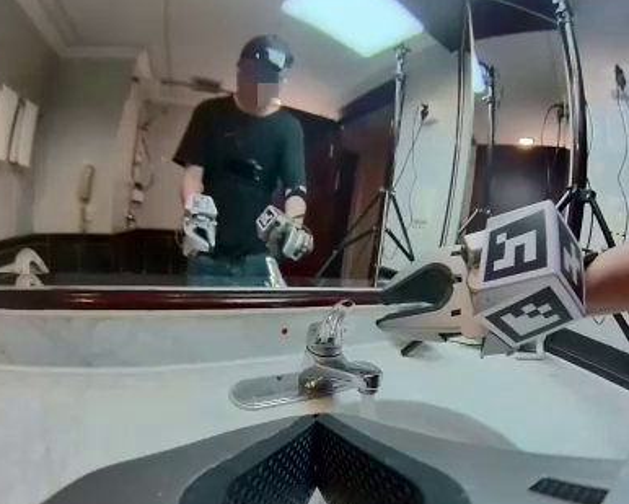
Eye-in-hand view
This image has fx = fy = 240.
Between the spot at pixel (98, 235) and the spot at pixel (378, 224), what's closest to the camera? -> spot at pixel (378, 224)
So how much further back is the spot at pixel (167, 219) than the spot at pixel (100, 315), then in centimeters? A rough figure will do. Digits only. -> 158
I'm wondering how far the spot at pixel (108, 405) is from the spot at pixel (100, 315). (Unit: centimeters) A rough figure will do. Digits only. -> 13
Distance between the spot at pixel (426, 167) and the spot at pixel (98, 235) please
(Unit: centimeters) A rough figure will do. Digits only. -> 190
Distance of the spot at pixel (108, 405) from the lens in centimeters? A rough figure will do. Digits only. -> 22
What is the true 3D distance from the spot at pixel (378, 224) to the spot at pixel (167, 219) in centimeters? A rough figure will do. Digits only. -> 177
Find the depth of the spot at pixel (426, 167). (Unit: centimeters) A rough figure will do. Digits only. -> 103
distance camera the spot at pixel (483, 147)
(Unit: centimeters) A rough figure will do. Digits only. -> 83
